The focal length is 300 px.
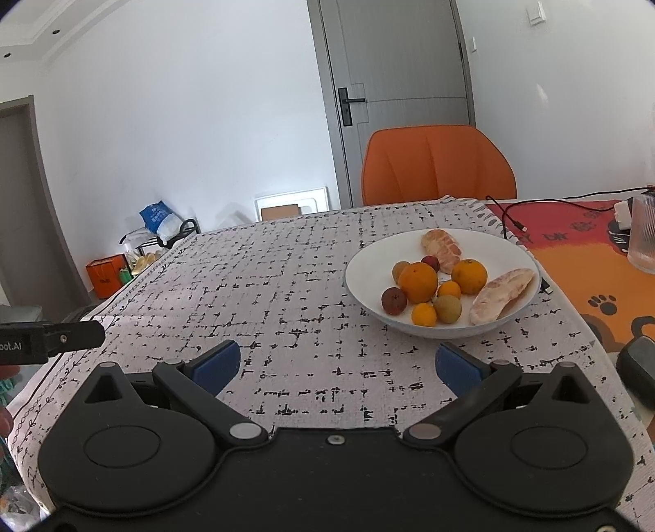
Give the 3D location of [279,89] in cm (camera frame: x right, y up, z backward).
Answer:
(-33.4, 107.0, -156.1)

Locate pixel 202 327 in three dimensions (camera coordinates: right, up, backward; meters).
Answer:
(-0.160, -0.069, -0.336)

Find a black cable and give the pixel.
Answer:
(518,224)

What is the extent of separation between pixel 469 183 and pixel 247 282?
0.730 meters

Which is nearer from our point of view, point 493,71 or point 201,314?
point 201,314

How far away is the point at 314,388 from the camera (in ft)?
0.770

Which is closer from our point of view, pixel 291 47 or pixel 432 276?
pixel 432 276

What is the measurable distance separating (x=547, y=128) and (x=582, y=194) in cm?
30.7

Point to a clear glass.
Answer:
[643,233]

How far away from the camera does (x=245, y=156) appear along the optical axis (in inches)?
69.44

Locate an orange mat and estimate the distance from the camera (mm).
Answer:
(585,262), 329 mm

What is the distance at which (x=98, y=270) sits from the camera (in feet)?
6.563

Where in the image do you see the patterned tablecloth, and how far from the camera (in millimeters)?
[278, 286], 394 millimeters

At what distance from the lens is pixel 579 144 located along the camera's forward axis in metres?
0.695

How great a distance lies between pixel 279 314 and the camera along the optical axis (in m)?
0.339

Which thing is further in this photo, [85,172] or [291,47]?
[85,172]

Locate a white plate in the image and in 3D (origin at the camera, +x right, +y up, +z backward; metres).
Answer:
(503, 249), at (0.197, 0.025, -0.322)

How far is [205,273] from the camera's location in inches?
18.07

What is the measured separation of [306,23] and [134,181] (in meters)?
1.616

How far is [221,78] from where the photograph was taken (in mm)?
1526

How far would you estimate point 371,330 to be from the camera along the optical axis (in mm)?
289

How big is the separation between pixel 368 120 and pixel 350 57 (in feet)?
1.319
